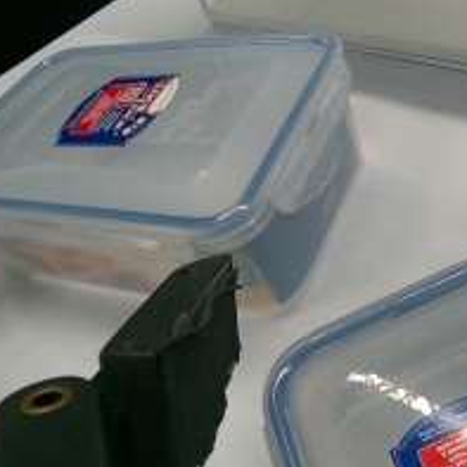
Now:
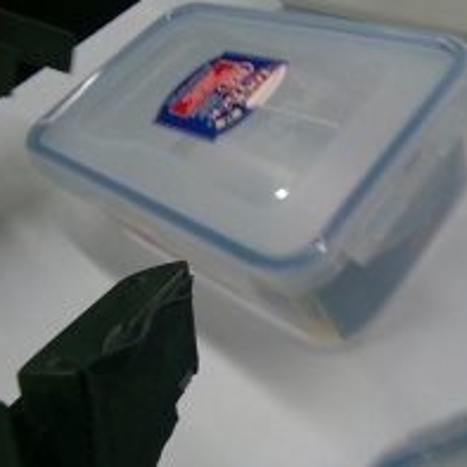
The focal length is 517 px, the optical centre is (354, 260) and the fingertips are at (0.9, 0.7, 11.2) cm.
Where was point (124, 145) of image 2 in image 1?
[26, 170]
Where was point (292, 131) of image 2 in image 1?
[198, 122]
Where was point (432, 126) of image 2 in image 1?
[322, 97]
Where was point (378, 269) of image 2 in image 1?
[301, 224]
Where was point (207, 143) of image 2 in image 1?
[117, 147]
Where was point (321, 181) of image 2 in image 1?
[235, 154]
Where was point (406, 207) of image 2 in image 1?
[314, 166]
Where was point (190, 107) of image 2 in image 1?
[92, 126]
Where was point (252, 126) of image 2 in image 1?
[158, 126]
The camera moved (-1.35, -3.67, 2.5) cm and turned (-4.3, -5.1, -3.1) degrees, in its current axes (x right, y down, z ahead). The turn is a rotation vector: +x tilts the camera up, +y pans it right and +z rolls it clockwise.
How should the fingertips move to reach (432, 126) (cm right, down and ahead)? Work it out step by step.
Match in image 1: (322, 97)
Lens distortion: small
With the camera's turn undone = (322, 97) rotated by (4.3, 5.1, 3.1) degrees = (378, 53)
Parallax in y = 53 − 126 = -73 px
Pixels from centre = 53 − 260 = -207 px
Depth = (focal length × move down − pixels from centre × move ahead) ÷ parallax = (517 × (-3.67) − (-207) × 2.5) ÷ (-73) = (-1897.39 − (-517.5)) ÷ (-73) = -1379.89 ÷ (-73) = 18.9 cm
Right of the camera = (x − centre x) × depth ÷ focal length = (432 − 354) × 18.9 ÷ 517 = 2.9 cm
Down from the camera = (y − centre y) × depth ÷ focal length = (126 − 260) × 18.9 ÷ 517 = -4.9 cm
From the fingertips = (right, down, depth) − fingertips = (2.9, -4.9, 18.9) − (0.9, 0.7, 11.2) = (2.0, -5.6, 7.7) cm
If I closed now, would that point be between the fingertips? no
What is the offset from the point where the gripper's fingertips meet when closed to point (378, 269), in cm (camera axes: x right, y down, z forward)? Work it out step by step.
Match in image 1: (301, 224)
Lens distortion: small
With the camera's turn undone = (301, 224) rotated by (4.3, 5.1, 3.1) degrees = (350, 183)
Parallax in y = 183 − 269 = -86 px
Pixels from centre = 183 − 260 = -77 px
Depth = (focal length × move down − pixels from centre × move ahead) ÷ parallax = (517 × (-3.67) − (-77) × 2.5) ÷ (-86) = (-1897.39 − (-192.5)) ÷ (-86) = -1704.89 ÷ (-86) = 19.8 cm
Right of the camera = (x − centre x) × depth ÷ focal length = (378 − 354) × 19.8 ÷ 517 = 0.9 cm
Down from the camera = (y − centre y) × depth ÷ focal length = (269 − 260) × 19.8 ÷ 517 = 0.3 cm
From the fingertips = (right, down, depth) − fingertips = (0.9, 0.3, 19.8) − (0.9, 0.7, 11.2) = (0.0, -0.4, 8.6) cm
If I closed now, would that point be between the fingertips? no
